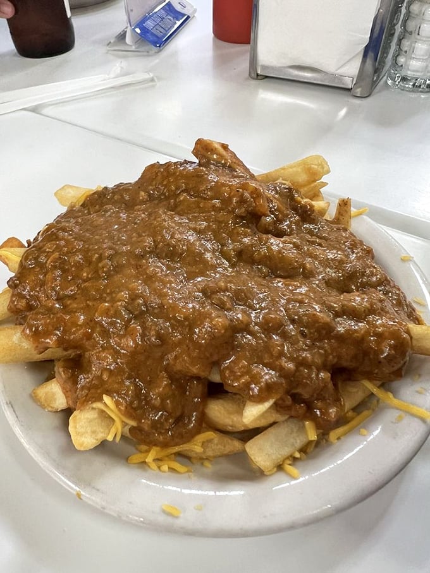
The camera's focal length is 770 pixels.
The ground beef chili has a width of 177 millimeters.
